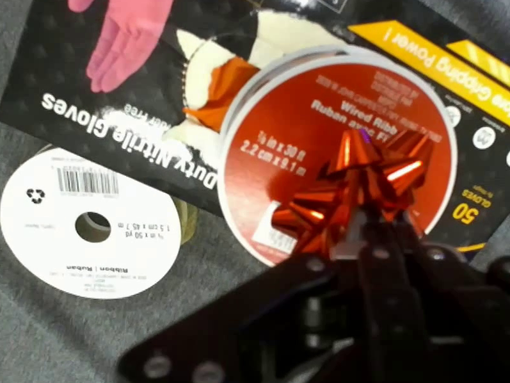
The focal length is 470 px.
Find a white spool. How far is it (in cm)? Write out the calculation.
Location: (102, 262)
Edges: (2, 194), (170, 266)
Size in pixels = √((170 − 2)² + (266 − 194)²) = 183 px
True size ≈ 9.9 cm
Distance from the camera = focal length × true size / size in pixels = 470 × 9.9 / 183 = 25.4 cm
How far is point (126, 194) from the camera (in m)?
0.261
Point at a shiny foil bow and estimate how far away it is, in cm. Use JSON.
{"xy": [372, 175], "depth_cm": 16.2}
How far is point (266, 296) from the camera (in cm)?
10.7
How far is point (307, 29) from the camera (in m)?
0.196
